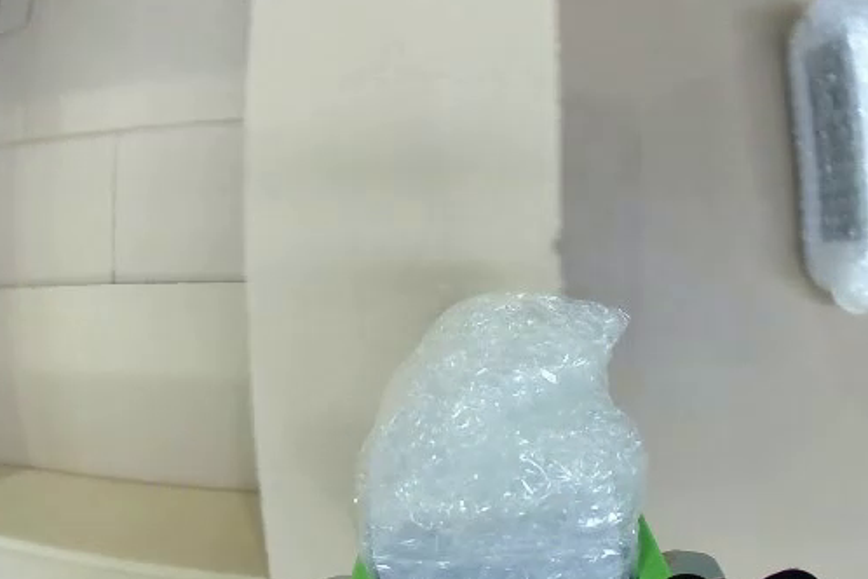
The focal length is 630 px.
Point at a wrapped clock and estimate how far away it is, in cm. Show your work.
Position in the image: (506, 464)
Endpoints: (359, 516), (638, 516)
Size in pixels = 638 − 359 = 279 px
Actual size ≈ 5.0 cm
Distance from the camera = focal length × actual size ÷ size in pixels = 630 × 5.0 ÷ 279 = 11.3 cm
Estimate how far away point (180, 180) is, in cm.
32.7
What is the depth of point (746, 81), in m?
0.326
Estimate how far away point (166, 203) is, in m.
0.329
